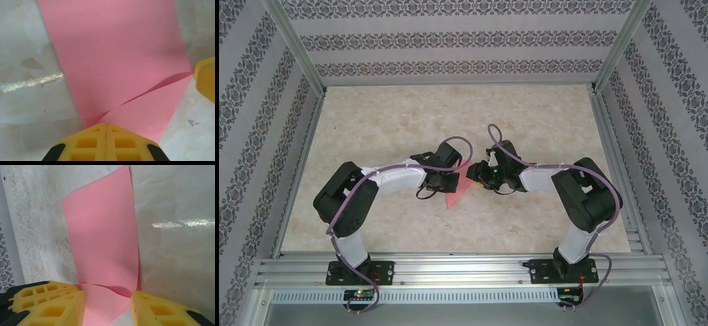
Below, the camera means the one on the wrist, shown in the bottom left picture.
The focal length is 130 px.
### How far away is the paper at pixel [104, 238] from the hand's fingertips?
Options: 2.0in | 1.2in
2.0in

